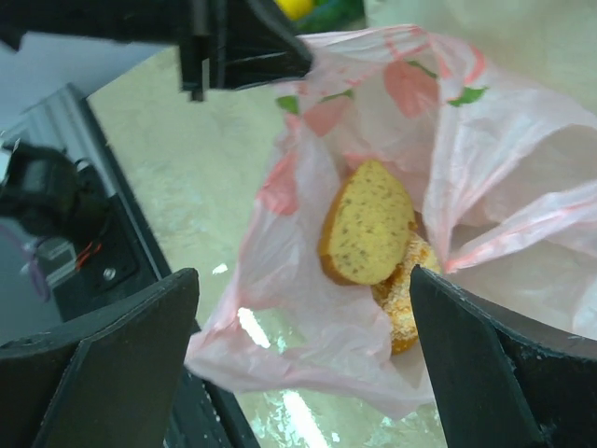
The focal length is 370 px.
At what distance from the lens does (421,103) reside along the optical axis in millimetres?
324

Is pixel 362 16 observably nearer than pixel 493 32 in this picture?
No

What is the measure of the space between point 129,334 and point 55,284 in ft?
1.602

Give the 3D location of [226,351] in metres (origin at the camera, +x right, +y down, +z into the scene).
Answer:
(-0.040, 0.061, 0.185)

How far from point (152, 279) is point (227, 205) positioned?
0.132 metres

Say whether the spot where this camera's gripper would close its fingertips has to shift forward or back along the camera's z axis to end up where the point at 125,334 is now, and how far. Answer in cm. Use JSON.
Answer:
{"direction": "back", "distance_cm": 6.0}

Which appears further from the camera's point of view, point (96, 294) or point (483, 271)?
point (96, 294)

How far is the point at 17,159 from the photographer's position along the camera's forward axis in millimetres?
374

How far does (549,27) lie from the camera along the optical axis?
0.218 metres

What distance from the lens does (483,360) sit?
3.41 inches

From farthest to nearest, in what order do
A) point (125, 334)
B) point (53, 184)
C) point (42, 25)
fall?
point (53, 184) > point (42, 25) > point (125, 334)

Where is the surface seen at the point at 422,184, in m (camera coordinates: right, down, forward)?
(0.116, -0.045, 0.366)

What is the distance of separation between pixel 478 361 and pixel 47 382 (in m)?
0.091

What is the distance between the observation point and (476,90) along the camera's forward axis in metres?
0.239

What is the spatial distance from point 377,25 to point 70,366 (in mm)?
448

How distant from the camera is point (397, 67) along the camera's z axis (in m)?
0.303

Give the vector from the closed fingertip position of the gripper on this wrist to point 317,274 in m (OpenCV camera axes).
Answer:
(0.011, 0.018, 0.142)

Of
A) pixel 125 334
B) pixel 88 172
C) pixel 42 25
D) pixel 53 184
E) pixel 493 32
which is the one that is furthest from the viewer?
pixel 88 172

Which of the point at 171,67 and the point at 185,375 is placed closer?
the point at 185,375

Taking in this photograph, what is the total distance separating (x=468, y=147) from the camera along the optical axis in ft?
0.776

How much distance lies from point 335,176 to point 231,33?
142mm

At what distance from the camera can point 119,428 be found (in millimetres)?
86

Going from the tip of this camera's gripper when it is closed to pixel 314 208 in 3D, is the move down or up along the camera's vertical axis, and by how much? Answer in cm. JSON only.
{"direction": "up", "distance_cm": 3.5}

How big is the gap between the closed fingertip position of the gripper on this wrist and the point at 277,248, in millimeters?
106

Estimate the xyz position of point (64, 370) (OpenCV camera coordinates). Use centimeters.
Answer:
(-4.5, 2.6, 6.7)

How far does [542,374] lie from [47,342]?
96 mm

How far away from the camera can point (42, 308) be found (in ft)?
1.555
